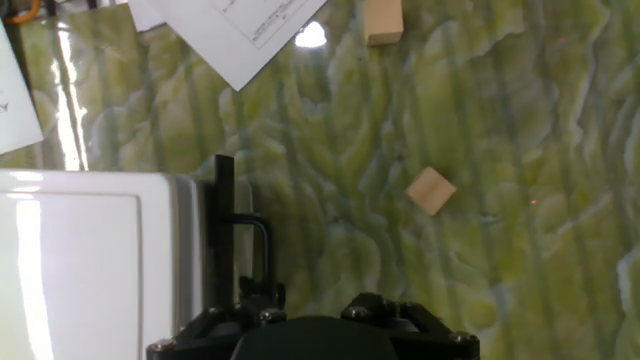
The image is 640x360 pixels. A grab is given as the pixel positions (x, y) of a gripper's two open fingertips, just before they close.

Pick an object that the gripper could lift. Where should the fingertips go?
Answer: [[404, 170], [447, 210]]

